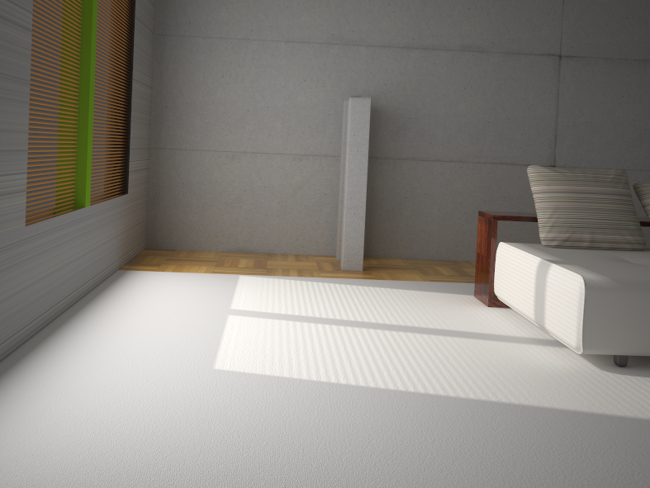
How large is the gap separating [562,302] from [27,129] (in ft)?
10.5

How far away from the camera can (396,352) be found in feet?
14.3

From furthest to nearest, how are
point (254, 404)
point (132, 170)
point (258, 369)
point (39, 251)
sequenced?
1. point (132, 170)
2. point (39, 251)
3. point (258, 369)
4. point (254, 404)

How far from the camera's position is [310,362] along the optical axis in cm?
408

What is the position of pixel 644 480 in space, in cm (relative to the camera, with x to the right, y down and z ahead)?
(118, 87, 282)

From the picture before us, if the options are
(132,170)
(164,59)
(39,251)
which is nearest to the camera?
(39,251)

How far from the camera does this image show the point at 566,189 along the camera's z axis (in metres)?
5.53

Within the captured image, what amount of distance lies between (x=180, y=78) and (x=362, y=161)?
89.2 inches

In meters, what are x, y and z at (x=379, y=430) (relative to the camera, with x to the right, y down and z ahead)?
(0.23, 0.78, 3.16)

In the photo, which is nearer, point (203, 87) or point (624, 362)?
point (624, 362)

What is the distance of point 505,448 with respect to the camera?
3043mm

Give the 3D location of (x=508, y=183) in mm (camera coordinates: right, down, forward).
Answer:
(2027, -670, 8090)

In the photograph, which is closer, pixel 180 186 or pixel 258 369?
pixel 258 369

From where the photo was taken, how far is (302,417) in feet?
10.7

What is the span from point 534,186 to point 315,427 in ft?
10.6

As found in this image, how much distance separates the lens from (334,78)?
7.80m

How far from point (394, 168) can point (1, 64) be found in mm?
5092

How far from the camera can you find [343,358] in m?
4.17

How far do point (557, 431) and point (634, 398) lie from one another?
2.41 feet

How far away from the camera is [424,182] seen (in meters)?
8.02

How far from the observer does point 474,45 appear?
309 inches

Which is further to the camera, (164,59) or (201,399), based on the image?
(164,59)

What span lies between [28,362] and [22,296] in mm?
415
